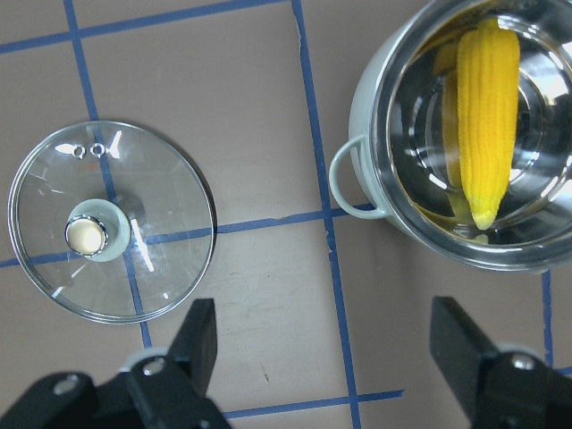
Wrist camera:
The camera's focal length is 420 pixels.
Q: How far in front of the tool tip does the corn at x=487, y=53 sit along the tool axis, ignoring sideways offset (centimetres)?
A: About 22.9 centimetres.
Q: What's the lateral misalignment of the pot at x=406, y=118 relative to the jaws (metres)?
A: Right by 0.095 metres.
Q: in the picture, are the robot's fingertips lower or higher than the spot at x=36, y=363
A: Higher.
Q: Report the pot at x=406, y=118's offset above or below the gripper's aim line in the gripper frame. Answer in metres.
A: Up by 0.077 metres.
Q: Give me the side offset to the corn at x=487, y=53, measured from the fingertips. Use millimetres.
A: Right by 148 millimetres.
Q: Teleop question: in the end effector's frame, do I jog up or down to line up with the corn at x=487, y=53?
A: Up.
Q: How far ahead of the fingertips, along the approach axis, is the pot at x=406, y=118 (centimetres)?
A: About 28.4 centimetres.
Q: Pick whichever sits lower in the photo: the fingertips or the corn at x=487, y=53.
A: The fingertips.
